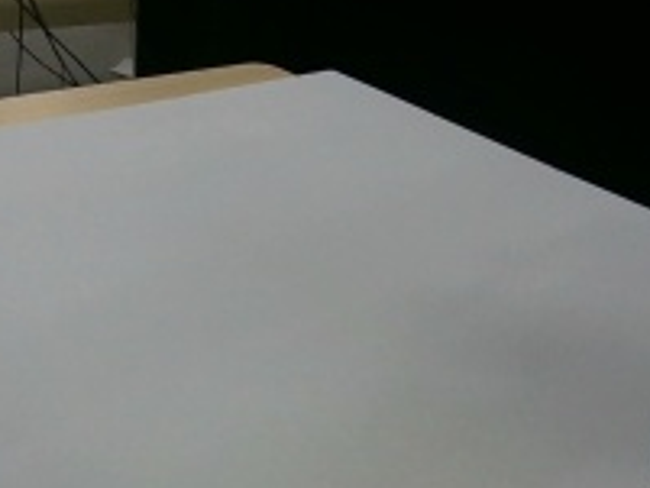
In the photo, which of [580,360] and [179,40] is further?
[179,40]

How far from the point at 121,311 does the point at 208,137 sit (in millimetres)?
230

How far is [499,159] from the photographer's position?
0.60m

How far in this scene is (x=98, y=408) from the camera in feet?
0.91

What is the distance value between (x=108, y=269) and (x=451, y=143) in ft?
1.12

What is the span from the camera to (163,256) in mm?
384

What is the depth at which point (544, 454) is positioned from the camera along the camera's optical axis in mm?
311

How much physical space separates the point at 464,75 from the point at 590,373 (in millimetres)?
773

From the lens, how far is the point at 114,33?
2.27 meters

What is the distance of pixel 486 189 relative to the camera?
0.54m

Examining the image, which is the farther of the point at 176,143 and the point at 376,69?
the point at 376,69

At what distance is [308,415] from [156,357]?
74 mm

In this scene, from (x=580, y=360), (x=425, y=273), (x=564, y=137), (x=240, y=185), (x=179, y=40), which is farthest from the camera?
(x=179, y=40)

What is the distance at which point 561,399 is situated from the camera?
0.34m

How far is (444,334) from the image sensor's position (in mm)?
375

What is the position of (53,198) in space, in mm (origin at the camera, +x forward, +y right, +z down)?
(415, -165, -27)

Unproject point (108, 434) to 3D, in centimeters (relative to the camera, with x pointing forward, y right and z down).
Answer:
(26.8, -8.6, 7.6)

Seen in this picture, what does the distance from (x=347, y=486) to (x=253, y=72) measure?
1.834 feet

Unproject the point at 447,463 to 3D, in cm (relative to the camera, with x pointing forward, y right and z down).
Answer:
(29.4, 5.1, 9.2)

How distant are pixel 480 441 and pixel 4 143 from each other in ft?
1.17

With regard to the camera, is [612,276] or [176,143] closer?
[612,276]

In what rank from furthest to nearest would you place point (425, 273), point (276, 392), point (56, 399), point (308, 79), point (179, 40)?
1. point (179, 40)
2. point (308, 79)
3. point (425, 273)
4. point (276, 392)
5. point (56, 399)

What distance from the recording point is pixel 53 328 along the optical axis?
315mm
